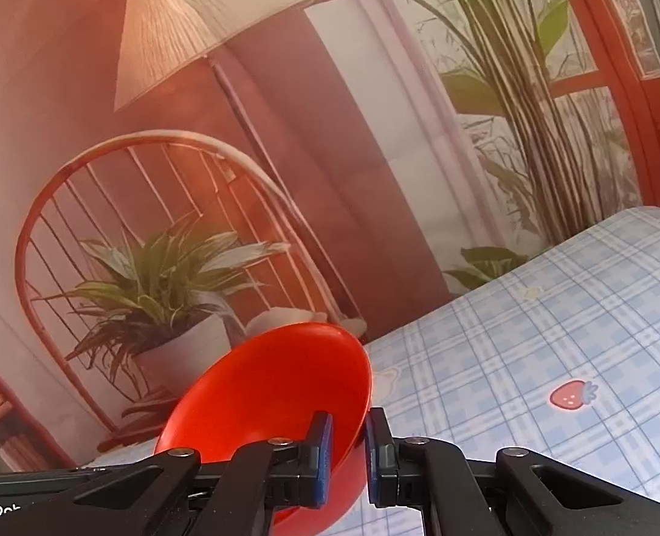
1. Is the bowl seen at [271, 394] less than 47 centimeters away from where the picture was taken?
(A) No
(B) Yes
B
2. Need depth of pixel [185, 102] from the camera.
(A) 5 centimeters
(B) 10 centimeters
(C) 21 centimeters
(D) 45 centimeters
D
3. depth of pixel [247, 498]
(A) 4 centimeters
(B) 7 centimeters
B
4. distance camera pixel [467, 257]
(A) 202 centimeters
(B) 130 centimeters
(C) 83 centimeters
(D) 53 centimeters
D
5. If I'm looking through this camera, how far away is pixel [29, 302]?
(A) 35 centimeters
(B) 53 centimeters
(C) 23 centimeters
B
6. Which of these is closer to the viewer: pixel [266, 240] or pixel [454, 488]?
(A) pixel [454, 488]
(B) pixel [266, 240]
A
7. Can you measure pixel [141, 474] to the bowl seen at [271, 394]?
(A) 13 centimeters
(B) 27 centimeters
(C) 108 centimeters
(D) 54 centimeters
A
